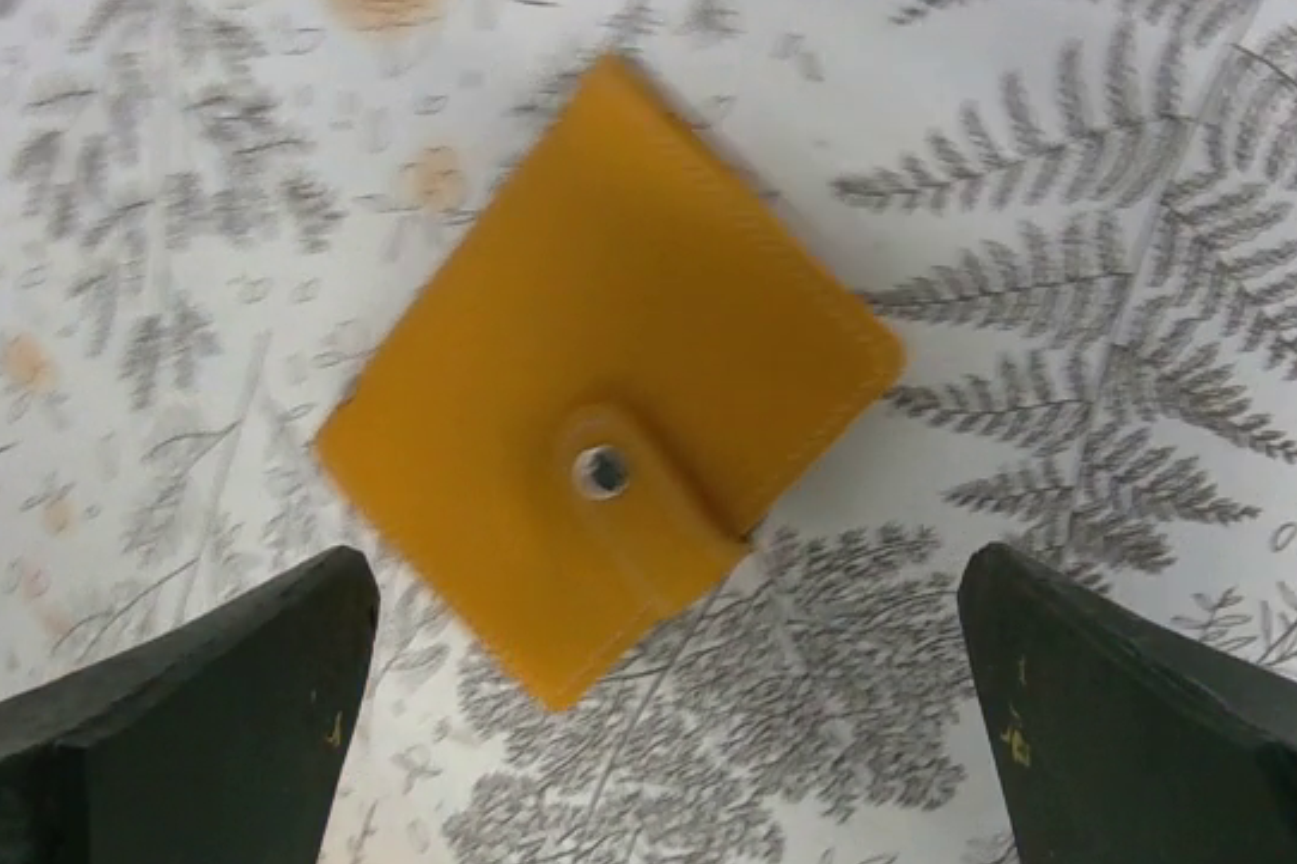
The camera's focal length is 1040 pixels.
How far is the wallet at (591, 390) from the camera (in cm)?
19.4
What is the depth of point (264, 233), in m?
0.234
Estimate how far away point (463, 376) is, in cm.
19.8
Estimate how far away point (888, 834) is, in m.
0.196
